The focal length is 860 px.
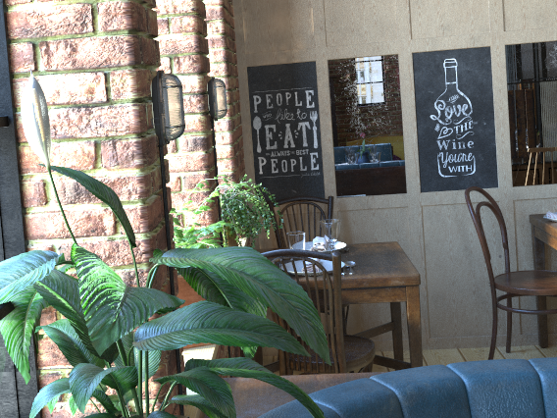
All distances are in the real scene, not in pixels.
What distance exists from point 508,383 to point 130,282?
939 millimetres

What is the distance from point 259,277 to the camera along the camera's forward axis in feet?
4.15

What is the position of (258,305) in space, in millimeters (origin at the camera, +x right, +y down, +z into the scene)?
(-38, 178, 1626)

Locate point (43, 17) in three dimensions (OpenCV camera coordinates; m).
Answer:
(-0.45, -0.36, 1.59)

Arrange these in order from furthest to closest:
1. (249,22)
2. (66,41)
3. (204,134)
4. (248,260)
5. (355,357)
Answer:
(249,22), (355,357), (204,134), (66,41), (248,260)

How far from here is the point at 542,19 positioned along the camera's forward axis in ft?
15.6

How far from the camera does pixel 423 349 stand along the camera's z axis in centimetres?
499

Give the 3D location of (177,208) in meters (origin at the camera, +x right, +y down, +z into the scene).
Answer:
(-0.34, 0.00, 2.87)

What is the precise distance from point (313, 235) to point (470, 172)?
92cm

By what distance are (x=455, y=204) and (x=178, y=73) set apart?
2477 millimetres

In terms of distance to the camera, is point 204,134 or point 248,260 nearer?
point 248,260

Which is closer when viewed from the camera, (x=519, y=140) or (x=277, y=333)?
(x=277, y=333)

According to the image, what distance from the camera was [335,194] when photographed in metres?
4.88

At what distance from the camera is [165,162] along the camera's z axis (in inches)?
74.4

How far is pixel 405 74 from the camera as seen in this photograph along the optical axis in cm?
478

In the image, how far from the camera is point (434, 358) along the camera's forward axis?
484 centimetres

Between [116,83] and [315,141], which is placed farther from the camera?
[315,141]

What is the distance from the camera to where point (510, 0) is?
473 centimetres

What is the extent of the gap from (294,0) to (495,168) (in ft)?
4.68

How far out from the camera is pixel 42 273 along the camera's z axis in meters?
1.17

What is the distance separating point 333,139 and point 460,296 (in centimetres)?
111

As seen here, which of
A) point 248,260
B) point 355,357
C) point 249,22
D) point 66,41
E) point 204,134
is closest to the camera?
point 248,260

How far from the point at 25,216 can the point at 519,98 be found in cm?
367
